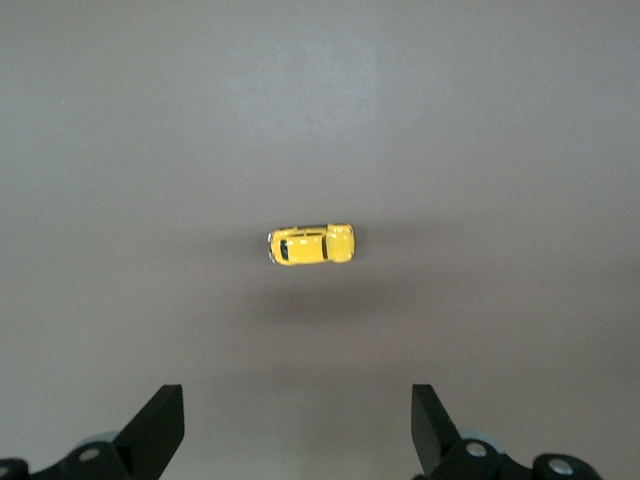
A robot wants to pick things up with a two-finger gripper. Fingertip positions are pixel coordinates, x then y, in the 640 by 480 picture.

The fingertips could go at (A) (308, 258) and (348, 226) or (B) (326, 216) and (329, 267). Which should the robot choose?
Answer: B

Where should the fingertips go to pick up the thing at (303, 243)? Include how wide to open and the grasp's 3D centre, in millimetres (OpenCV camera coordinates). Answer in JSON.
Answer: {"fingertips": [[309, 219], [313, 265]], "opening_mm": 61, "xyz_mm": [-15, -2, 496]}

